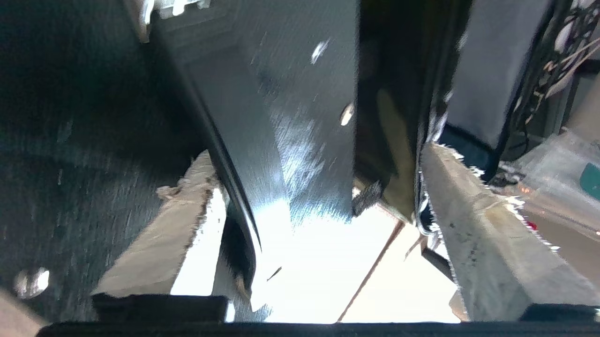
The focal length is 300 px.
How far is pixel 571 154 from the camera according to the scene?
592 mm

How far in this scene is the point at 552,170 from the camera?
58.5 cm

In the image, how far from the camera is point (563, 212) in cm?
56.7

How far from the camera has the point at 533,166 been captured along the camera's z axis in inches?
23.54

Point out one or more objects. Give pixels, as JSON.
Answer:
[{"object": "curved black handle", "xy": [225, 154]}]
